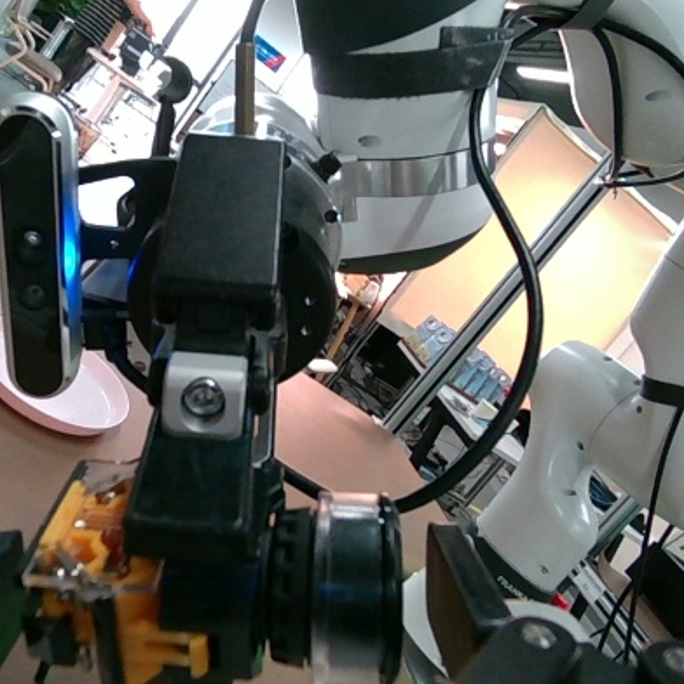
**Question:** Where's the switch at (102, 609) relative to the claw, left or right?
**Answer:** left

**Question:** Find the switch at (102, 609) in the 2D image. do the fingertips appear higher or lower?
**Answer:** higher

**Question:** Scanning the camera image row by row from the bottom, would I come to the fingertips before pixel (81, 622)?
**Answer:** no

